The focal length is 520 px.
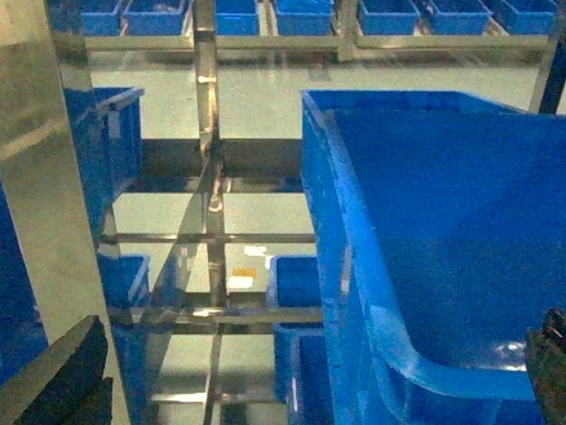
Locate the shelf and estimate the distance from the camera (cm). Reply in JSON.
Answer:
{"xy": [8, 141], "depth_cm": 22.9}

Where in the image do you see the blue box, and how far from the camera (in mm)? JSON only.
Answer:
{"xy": [434, 255], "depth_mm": 624}

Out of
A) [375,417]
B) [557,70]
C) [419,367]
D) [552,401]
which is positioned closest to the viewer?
[552,401]

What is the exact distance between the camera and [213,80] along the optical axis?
0.973 metres

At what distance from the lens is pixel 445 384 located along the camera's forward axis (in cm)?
19.4

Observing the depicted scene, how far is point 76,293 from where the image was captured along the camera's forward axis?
277mm

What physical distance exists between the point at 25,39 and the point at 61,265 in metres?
0.114

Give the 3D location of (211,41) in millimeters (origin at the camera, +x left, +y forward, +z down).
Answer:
(130, 940, -307)

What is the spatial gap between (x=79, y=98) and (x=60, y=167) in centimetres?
3.2

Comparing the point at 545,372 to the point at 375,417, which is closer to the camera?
the point at 545,372

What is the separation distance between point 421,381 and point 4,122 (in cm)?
20.1

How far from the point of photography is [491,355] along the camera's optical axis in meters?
0.477

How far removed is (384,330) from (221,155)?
85.5cm

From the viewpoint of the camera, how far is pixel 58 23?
21.3cm

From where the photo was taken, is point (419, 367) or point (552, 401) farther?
point (419, 367)

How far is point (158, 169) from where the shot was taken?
1.017 m

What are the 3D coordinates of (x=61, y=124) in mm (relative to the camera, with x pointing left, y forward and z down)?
(96, 226, -38)

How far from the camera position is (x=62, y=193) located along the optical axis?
24.5 centimetres

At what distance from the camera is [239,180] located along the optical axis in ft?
3.410
